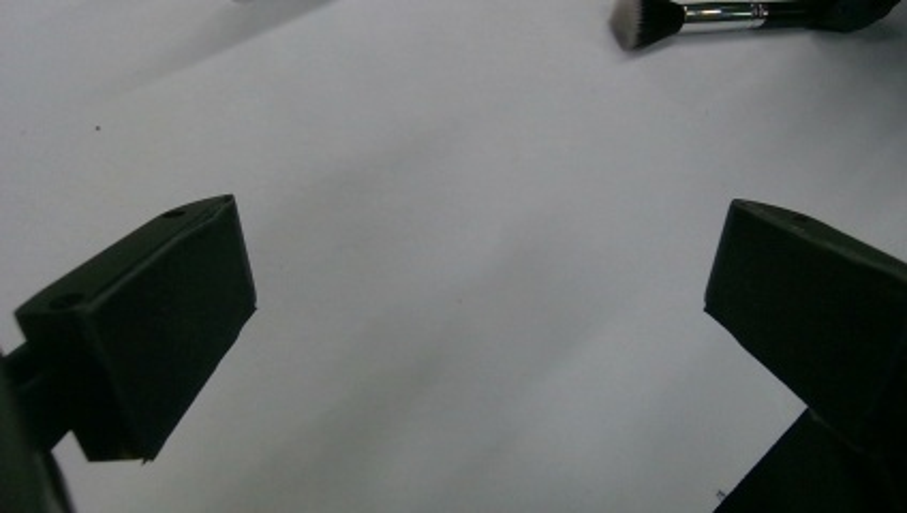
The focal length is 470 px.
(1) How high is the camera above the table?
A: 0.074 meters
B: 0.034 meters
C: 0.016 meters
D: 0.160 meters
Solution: D: 0.160 meters
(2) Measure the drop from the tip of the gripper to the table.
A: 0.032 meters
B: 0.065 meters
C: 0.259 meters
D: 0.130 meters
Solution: B: 0.065 meters
